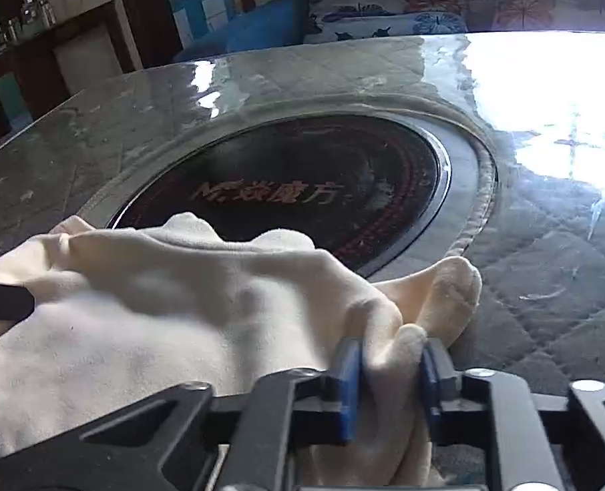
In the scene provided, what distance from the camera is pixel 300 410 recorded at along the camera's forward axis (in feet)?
0.296

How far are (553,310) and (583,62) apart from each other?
0.309m

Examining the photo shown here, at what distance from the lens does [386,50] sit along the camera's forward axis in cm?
50.6

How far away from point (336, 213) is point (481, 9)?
5.463 ft

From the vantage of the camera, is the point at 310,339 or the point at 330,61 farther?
the point at 330,61

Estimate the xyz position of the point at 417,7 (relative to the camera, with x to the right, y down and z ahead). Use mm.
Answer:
(385, -848, 1587)

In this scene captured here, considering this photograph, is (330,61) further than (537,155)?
Yes

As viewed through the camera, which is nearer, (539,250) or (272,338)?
(272,338)

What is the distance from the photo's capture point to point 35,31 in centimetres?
251.0

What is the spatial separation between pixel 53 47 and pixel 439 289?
286.7 cm

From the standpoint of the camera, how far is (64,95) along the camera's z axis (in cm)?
299.0

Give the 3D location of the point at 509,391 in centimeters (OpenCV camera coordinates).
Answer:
(3.6, 2.7, 8.1)

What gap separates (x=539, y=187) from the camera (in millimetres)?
241

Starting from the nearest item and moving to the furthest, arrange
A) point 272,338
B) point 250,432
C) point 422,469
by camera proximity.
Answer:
point 250,432
point 422,469
point 272,338

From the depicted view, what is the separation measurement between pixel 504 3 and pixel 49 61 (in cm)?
266.8

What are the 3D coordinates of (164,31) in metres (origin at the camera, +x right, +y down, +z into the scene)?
(-0.859, -1.245, 2.686)

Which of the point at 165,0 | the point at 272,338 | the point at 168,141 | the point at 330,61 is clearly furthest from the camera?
the point at 165,0

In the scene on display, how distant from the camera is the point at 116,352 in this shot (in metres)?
0.177

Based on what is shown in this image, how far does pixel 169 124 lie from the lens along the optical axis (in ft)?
1.594

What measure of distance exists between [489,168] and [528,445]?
9.20 inches

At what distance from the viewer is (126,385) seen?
164 millimetres

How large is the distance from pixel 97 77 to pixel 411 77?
2.938m

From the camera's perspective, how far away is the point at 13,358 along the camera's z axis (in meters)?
0.198
